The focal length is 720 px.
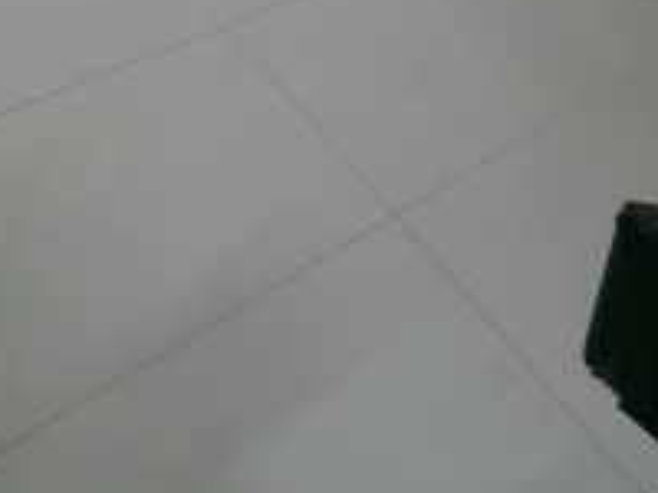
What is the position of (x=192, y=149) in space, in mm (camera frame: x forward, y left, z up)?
(225, 44, 31)

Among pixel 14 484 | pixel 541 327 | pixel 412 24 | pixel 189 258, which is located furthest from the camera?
pixel 412 24

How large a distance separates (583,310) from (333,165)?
90 mm

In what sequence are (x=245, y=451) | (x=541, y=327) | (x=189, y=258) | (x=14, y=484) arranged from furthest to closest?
(x=541, y=327)
(x=189, y=258)
(x=245, y=451)
(x=14, y=484)

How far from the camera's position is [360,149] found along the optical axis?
245 mm

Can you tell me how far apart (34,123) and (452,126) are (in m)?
0.142

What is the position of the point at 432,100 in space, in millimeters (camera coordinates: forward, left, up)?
(266, -35, 51)

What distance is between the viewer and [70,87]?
0.735 feet

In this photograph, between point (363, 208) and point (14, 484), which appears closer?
point (14, 484)

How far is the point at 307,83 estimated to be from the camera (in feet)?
0.834

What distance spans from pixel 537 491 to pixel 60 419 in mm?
128

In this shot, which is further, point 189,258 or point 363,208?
point 363,208

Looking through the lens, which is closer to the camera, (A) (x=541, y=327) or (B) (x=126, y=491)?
(B) (x=126, y=491)

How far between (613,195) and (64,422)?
198 millimetres

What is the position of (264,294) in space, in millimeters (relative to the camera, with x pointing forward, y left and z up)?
(206, 19, -14)

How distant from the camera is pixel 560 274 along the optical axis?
24.1 centimetres

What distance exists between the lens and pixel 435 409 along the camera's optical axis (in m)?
0.203

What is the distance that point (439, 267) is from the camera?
229 mm

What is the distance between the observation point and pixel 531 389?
0.709ft

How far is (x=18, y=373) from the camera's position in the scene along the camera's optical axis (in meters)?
0.172

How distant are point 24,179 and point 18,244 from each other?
0.075 ft

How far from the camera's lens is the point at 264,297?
0.205m
